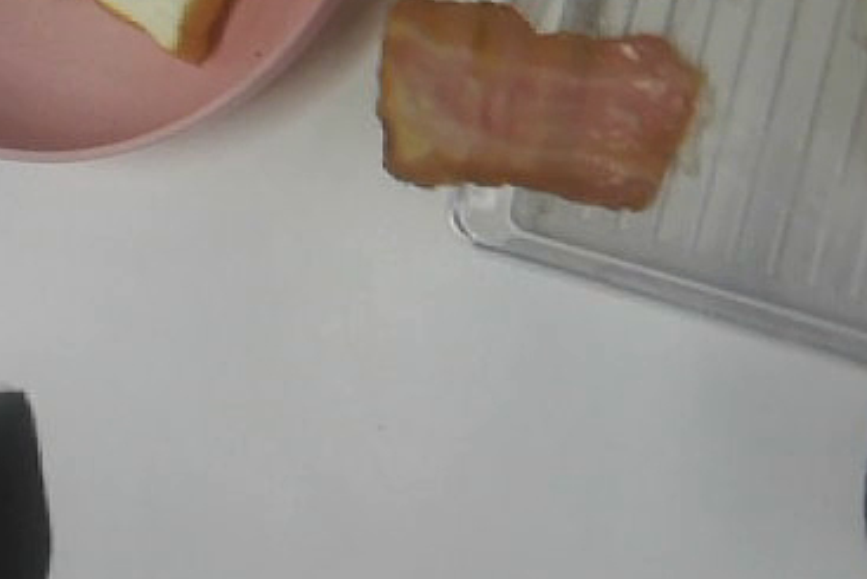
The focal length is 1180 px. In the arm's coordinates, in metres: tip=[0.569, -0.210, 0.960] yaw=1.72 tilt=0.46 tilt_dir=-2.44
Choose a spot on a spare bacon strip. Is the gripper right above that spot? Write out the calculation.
Spare bacon strip: pixel (535, 105)
Going straight down, the gripper lands at: (612, 280)
Gap right in the image ≈ -0.018 m
Gap up in the image ≈ 0.047 m
Image right, in the arm's axes = (cos(yaw), sin(yaw)) = (cos(1.72), sin(1.72)) = (-0.149, 0.989)
Image up, in the arm's axes = (-sin(yaw), cos(yaw)) = (-0.989, -0.149)
Move = gap right × image right + gap up × image up = -0.018 × (-0.149, 0.989) + 0.047 × (-0.989, -0.149) = (-0.044, -0.025) m
Target = tip + move = (0.569, -0.210) + (-0.044, -0.025) = (0.525, -0.235) m
Distance to move = √((-0.044)² + (-0.025)²) = 0.051 m
Lined up (within 0.02 m)? 0.051 ≥ 0.02, so no
